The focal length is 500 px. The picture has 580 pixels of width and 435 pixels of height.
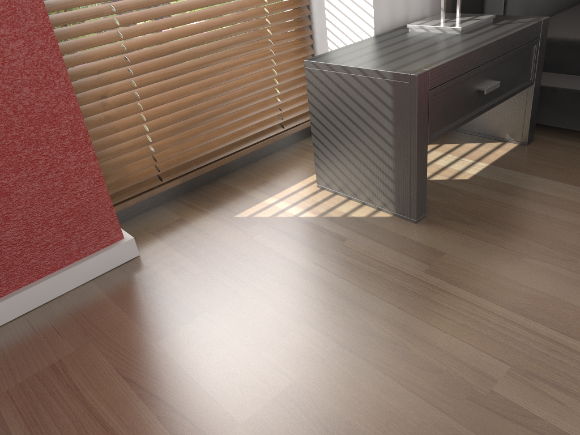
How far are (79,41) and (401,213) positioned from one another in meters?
1.01

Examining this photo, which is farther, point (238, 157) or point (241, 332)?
point (238, 157)

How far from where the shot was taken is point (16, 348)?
3.84 ft

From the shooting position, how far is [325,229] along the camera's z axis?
146cm

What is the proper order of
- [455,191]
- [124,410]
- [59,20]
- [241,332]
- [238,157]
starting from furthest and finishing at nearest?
[238,157], [455,191], [59,20], [241,332], [124,410]

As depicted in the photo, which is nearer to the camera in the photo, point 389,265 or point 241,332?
point 241,332

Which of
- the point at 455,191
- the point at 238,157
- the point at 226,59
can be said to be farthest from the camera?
the point at 238,157

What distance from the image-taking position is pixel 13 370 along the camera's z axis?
43.7 inches

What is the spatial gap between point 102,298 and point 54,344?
0.55 ft

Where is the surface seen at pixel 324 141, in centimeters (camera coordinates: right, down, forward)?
(11, -24, 157)

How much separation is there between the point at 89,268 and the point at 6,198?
11.2 inches

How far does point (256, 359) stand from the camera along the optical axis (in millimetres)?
1051

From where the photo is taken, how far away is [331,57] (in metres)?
1.47

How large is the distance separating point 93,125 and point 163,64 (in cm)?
28

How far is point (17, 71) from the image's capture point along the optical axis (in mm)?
1121

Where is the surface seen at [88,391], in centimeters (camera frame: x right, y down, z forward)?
(-41, 36, 103)

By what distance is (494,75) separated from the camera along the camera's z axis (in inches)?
58.3

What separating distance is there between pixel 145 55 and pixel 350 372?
1.08 meters

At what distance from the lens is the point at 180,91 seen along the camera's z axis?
63.4 inches

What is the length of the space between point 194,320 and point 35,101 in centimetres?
63

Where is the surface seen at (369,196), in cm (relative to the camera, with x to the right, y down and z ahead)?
(24, -6, 152)

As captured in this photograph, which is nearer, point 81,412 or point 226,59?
point 81,412

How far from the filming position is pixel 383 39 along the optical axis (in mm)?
1589
